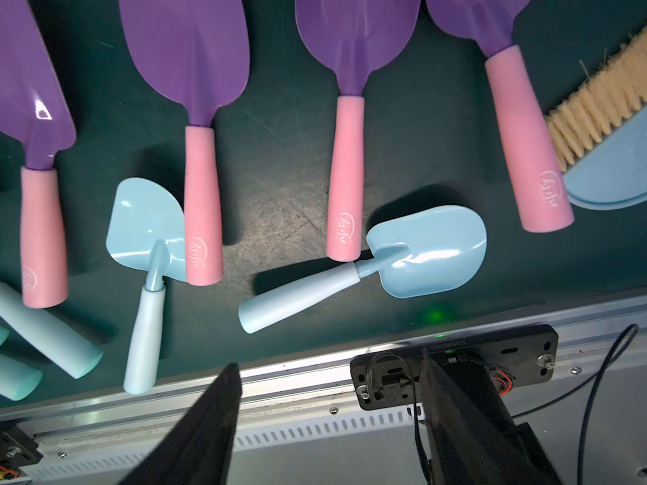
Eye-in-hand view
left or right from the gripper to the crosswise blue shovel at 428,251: Right.
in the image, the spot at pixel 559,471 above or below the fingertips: Below.
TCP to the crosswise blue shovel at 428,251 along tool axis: 4.9 inches.
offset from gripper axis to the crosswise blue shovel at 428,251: Right 3.2 inches / down 0.9 inches.
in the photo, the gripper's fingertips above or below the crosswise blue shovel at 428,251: Below.
